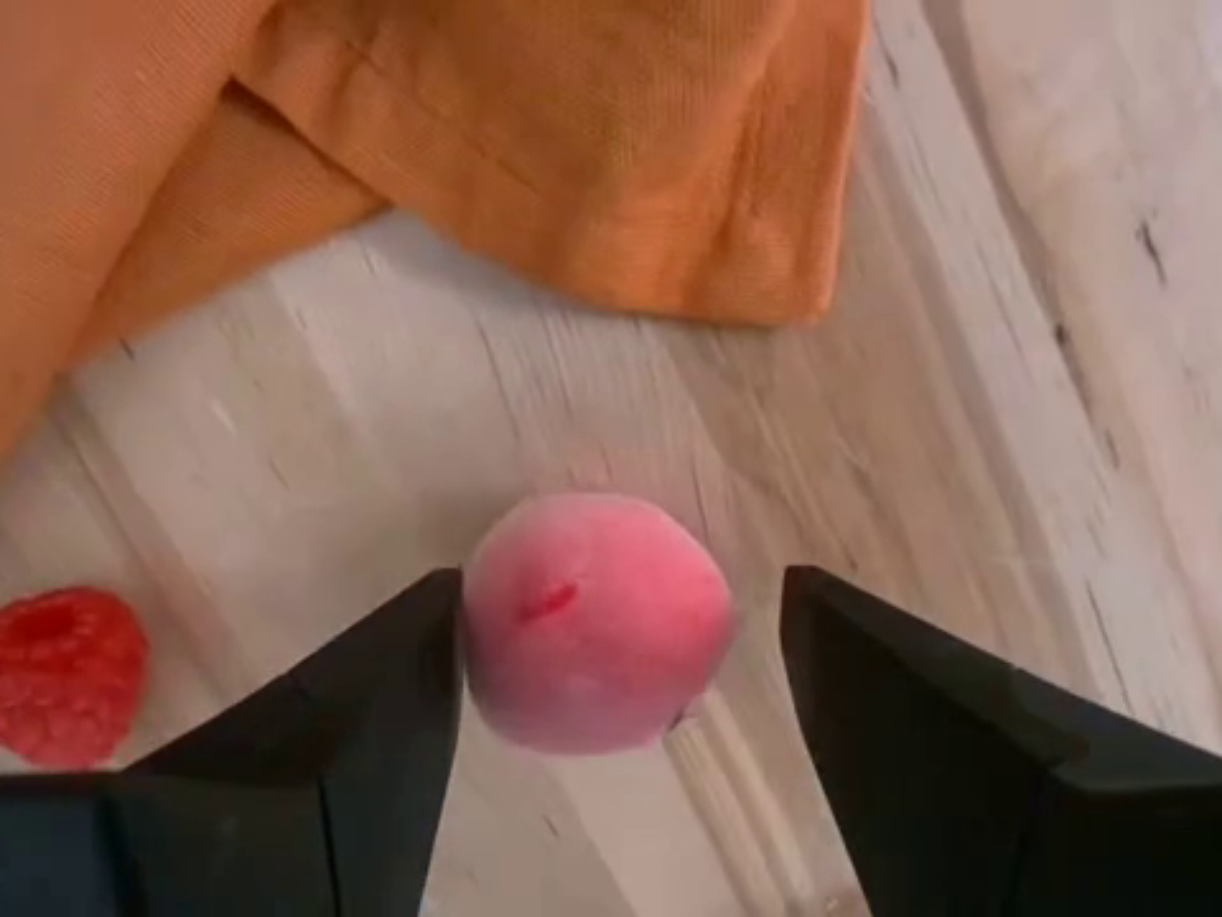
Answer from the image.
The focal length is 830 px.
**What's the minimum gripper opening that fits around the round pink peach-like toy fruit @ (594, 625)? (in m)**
0.03 m

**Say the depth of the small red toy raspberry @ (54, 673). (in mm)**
111 mm

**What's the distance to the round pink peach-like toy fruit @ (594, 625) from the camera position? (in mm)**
91 mm

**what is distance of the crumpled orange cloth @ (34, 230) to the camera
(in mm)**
98 mm

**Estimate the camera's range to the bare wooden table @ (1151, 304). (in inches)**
4 in

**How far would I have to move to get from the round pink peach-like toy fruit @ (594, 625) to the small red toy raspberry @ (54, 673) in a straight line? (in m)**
0.08 m

